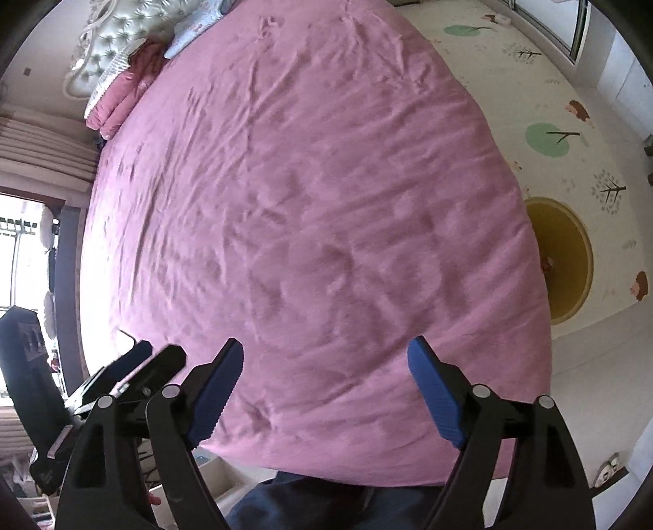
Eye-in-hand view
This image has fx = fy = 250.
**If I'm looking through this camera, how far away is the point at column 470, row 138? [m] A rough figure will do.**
I'd estimate 0.27 m.

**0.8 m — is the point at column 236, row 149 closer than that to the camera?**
Yes.

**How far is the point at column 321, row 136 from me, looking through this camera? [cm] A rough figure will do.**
Somewhere near 35 cm.

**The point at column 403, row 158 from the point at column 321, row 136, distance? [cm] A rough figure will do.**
Looks like 13 cm.

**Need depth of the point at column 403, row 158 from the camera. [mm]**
Close to 296 mm.

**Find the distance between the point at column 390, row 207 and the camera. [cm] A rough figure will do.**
Around 30 cm.

